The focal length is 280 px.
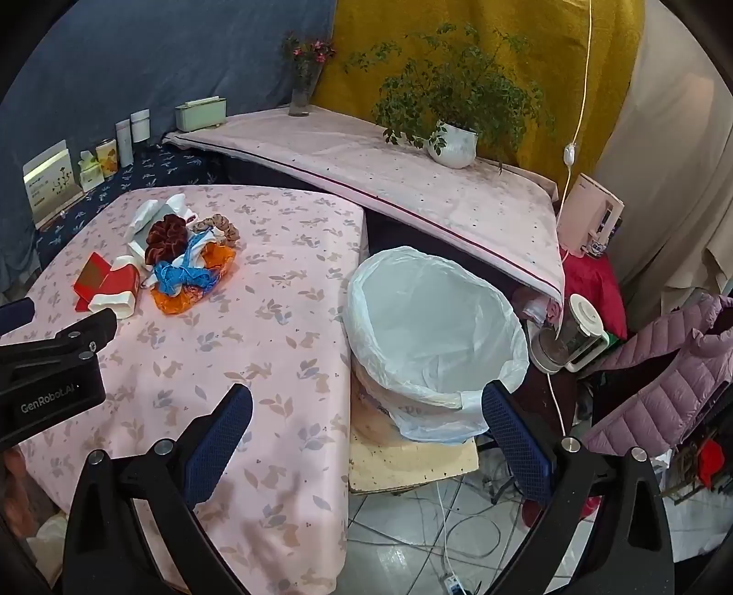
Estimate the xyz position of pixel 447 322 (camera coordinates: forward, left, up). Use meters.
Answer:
(0.494, -0.142, -0.026)

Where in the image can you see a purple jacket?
(664, 365)

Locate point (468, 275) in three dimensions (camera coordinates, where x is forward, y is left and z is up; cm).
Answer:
(43.0, -16.0, 5.2)

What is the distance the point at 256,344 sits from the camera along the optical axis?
11.85 inches

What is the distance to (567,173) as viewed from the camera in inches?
28.95

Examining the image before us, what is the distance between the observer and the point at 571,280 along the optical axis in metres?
0.683

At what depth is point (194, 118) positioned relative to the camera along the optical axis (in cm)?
72.6

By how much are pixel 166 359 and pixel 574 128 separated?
45.83 inches

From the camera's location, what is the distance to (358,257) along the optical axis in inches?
18.08

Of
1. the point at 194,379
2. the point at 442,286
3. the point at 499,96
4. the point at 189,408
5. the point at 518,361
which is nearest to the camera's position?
the point at 189,408

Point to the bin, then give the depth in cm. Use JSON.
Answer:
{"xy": [435, 329], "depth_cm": 51.5}

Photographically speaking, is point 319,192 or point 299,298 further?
point 319,192

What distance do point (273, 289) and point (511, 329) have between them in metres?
0.340

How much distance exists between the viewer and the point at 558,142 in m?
0.691

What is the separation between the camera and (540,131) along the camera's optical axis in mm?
717

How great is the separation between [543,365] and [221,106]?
141.2 cm

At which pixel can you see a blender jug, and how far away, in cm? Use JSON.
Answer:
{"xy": [568, 338], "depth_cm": 63.9}

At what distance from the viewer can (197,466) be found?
0.062 m

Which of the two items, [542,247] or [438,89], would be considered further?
[438,89]

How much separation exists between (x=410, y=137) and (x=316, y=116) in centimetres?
58.3
